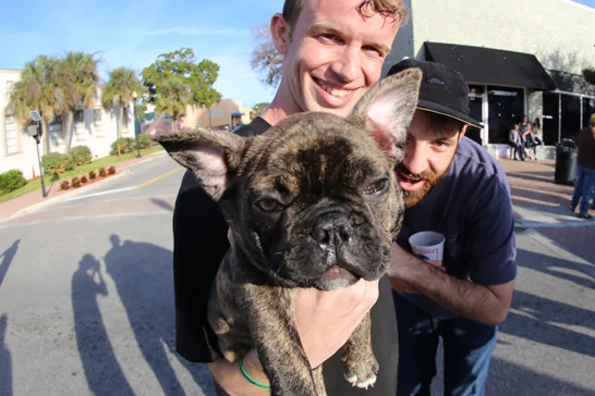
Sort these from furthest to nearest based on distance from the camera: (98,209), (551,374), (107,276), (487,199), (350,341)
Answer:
(98,209), (107,276), (551,374), (487,199), (350,341)

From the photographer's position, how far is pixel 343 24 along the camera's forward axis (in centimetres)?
206

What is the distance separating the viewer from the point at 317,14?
209cm

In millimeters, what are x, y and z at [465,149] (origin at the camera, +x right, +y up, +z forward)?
(1178, 339, 3115)

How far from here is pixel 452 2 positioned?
25.4 metres

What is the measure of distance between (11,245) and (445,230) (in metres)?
14.3

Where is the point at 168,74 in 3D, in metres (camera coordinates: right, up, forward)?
(-17.72, 17.16, 66.80)

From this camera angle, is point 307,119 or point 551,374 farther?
point 551,374

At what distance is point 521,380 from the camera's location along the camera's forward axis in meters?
4.97

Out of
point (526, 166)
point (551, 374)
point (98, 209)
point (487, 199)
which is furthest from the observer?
point (526, 166)

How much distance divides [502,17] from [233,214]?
96.2 ft

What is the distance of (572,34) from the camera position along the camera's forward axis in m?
28.3

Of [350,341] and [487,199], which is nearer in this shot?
[350,341]

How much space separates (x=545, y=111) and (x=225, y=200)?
29510mm

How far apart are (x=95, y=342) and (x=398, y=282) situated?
5.62 metres

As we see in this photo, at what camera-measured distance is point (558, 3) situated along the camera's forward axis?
28.2 m

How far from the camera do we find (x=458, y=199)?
291 centimetres

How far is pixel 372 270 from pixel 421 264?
120 centimetres

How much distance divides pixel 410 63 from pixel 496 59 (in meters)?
25.8

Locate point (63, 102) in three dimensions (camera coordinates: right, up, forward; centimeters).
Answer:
(-1938, 794, 4104)

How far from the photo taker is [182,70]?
6817cm

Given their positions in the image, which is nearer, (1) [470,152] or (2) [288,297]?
(2) [288,297]

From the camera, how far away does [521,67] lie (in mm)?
25586
